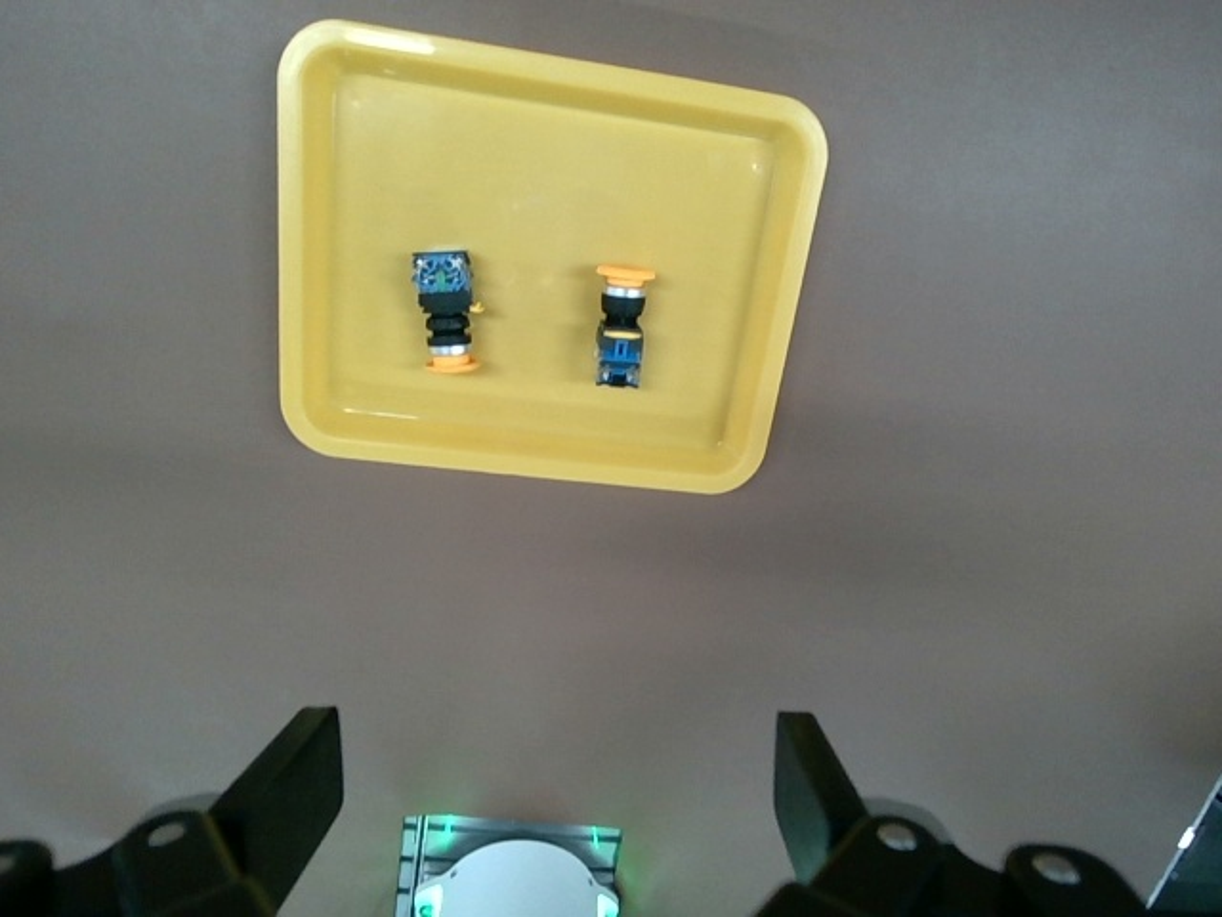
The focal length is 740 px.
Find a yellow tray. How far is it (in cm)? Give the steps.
Pixel: (554, 167)
Edges: (280, 228), (794, 314)
Size in pixels = √((794 - 280)² + (314 - 228)²) = 521 px
True size ≈ 33.4 cm
Distance = focal length × true size / size in pixels = 740 × 33.4 / 521 = 47.4 cm
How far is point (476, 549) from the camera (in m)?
0.57
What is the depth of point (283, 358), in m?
0.48
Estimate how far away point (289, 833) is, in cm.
12.5
